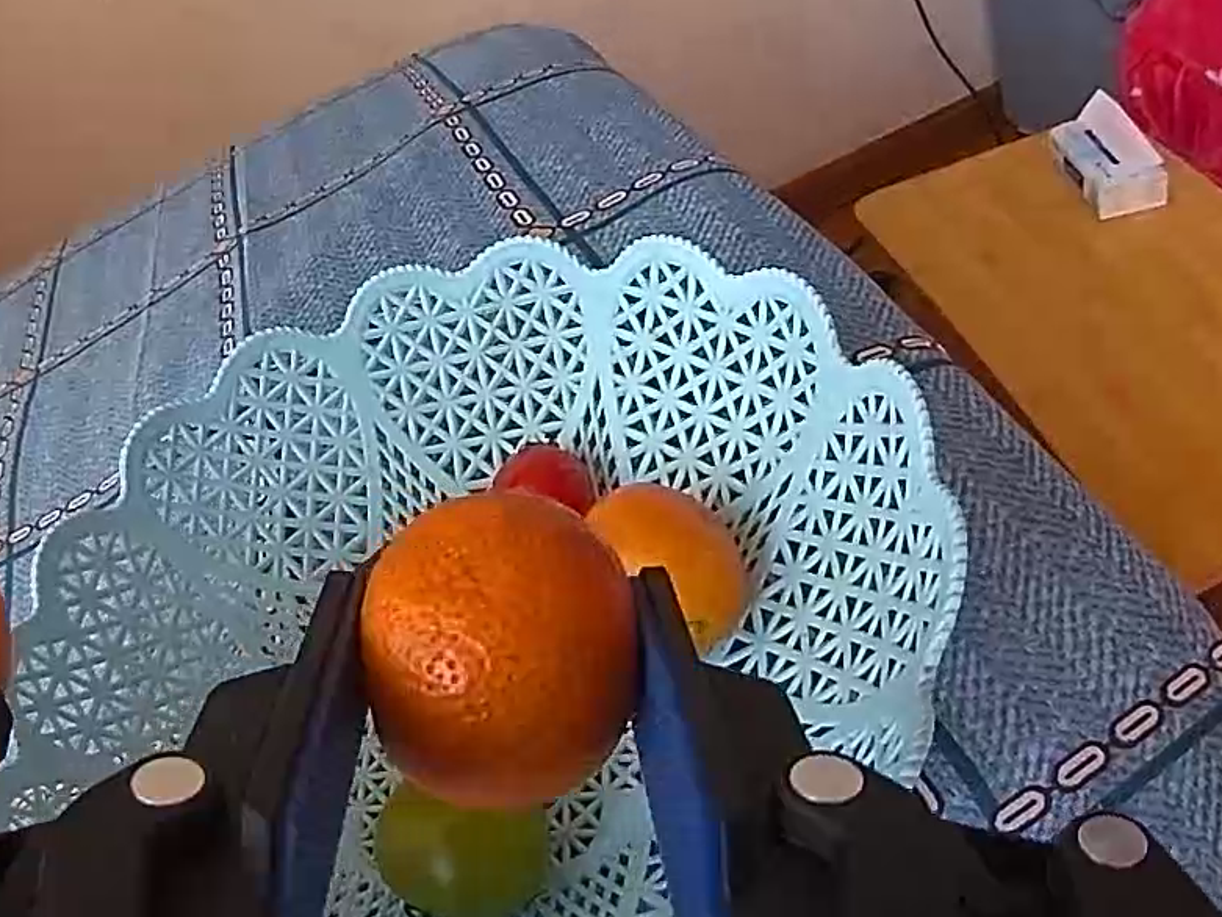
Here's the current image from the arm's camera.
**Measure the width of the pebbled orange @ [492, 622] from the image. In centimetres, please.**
roughly 3.1 centimetres

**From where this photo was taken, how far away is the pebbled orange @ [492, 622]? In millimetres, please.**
roughly 101 millimetres

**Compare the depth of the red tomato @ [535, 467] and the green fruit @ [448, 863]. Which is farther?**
the red tomato

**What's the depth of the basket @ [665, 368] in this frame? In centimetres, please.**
roughly 24.8 centimetres

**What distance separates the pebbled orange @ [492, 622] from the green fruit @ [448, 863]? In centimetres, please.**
roughly 9.3 centimetres

